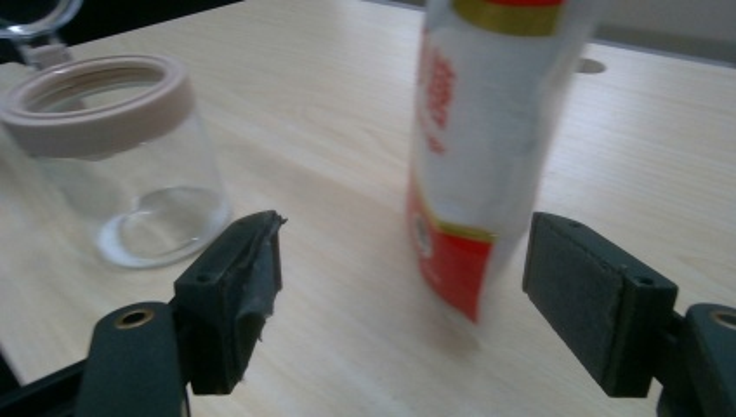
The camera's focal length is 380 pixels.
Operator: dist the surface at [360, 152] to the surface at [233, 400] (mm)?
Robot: Around 191 millimetres.
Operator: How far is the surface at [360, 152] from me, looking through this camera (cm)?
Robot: Close to 29.3 centimetres.
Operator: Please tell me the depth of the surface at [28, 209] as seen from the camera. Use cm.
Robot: The surface at [28, 209] sits about 25.4 centimetres away.
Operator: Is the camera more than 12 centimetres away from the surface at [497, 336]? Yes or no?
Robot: Yes.
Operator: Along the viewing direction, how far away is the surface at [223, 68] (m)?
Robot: Close to 0.423 metres.
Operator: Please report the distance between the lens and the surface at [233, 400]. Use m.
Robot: 0.157 metres or so.
